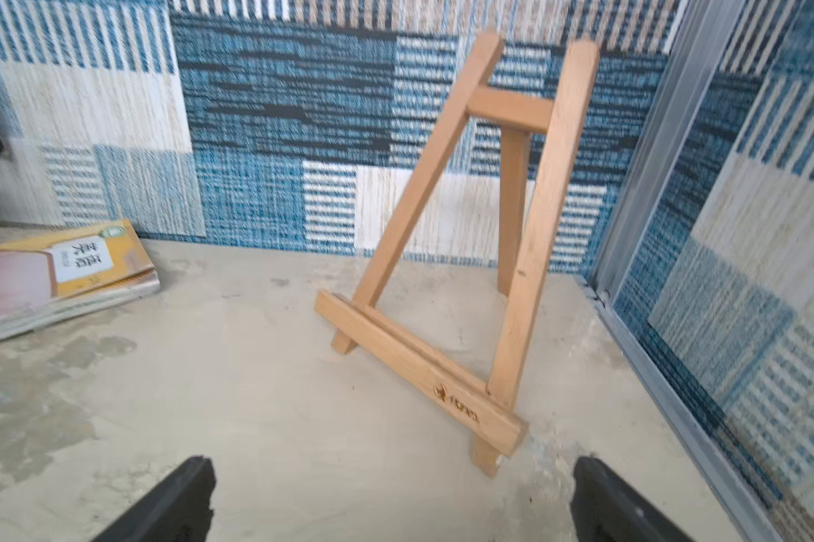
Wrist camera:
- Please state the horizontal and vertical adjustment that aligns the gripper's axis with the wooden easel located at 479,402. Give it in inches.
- Move 2.1 inches right and 3.7 inches down.
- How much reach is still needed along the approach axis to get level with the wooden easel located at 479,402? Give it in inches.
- Roughly 4.8 inches ahead of the tips.
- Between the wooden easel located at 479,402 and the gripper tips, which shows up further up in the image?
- In the image, the wooden easel located at 479,402 appears further up.
